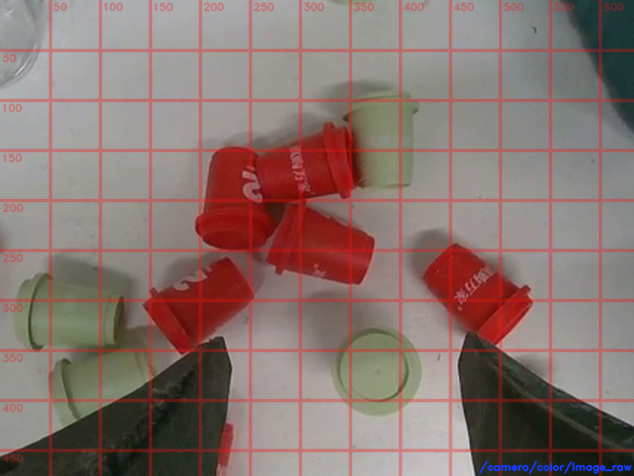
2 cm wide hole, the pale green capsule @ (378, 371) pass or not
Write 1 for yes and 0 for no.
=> 0
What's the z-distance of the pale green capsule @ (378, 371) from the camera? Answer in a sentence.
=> The pale green capsule @ (378, 371) sits about 23.4 cm away.
